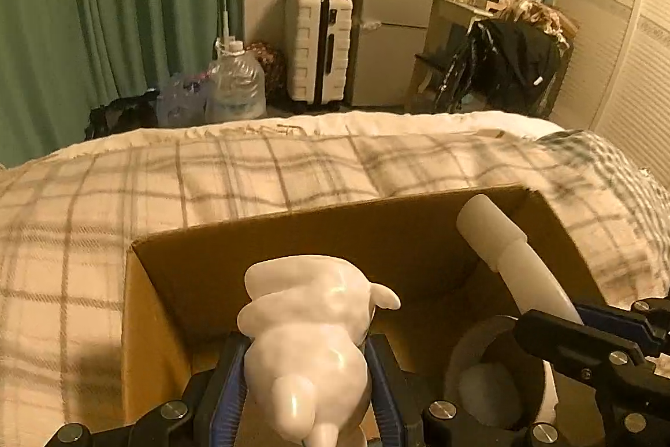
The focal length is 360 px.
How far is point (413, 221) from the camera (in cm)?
17.1
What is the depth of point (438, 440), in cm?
7.0
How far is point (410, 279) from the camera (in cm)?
21.8
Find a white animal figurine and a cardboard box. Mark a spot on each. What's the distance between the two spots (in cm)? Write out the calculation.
White animal figurine: pixel (308, 313), depth ≈ 10.6 cm
Cardboard box: pixel (183, 287), depth ≈ 16.5 cm
Gap in the image plane ≈ 6.0 cm
Depth gap = 16.5 − 10.6 = 5.9 cm
Total distance = √(gap in the image plane² + depth gap²) = √(6.0² + 5.9²) = 8.4 cm
